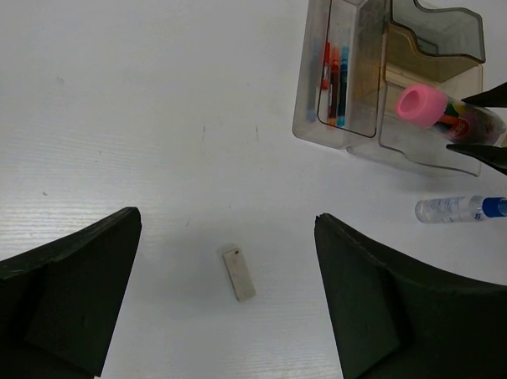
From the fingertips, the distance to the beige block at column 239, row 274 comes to 219 mm.
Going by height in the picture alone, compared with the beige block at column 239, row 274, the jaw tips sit higher.
